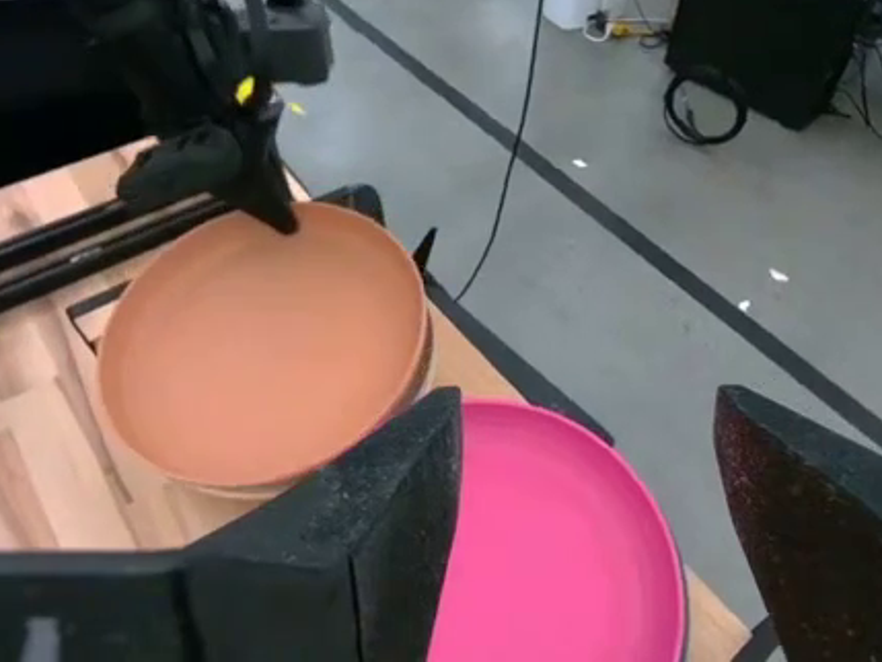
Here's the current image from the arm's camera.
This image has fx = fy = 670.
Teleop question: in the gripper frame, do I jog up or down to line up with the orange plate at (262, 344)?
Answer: down
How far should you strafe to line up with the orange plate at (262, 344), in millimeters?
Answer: left: 192mm
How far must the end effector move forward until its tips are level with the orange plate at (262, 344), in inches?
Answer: ~11.9in
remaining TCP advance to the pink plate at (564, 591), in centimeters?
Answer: ~17.4cm
